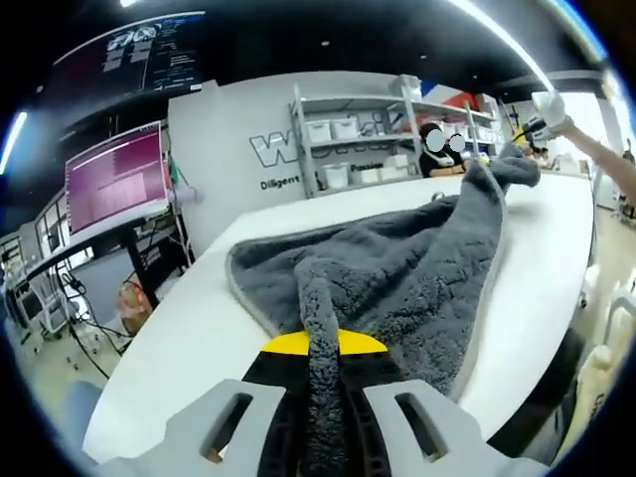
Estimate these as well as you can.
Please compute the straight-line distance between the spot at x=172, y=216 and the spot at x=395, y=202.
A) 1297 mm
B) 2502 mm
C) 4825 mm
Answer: B) 2502 mm
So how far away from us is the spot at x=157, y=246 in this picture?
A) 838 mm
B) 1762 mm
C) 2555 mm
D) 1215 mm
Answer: B) 1762 mm
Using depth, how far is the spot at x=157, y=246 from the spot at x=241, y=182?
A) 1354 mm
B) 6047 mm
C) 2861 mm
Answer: A) 1354 mm
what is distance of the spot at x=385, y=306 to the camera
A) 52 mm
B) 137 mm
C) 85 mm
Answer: B) 137 mm
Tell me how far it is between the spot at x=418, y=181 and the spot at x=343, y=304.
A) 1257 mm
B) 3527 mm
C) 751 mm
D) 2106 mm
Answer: A) 1257 mm
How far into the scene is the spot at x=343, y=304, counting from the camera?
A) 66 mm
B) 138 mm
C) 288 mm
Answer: B) 138 mm
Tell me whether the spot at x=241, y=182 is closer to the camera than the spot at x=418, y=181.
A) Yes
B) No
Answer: B) No
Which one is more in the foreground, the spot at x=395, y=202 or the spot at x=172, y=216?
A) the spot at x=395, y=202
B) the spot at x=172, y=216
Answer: A) the spot at x=395, y=202
